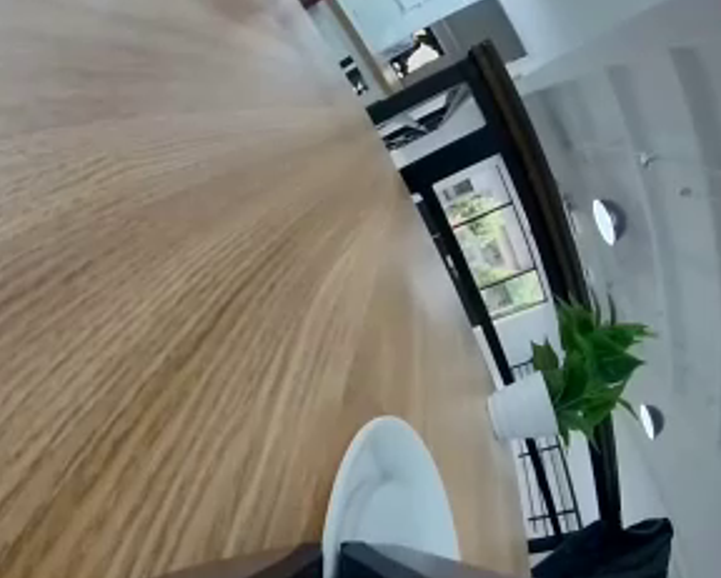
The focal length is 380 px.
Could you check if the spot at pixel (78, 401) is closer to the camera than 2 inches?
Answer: No
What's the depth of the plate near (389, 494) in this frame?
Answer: 5.7 inches
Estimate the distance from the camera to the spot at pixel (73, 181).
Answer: 3.3 inches
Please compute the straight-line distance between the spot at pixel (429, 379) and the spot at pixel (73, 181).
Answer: 11.3 inches
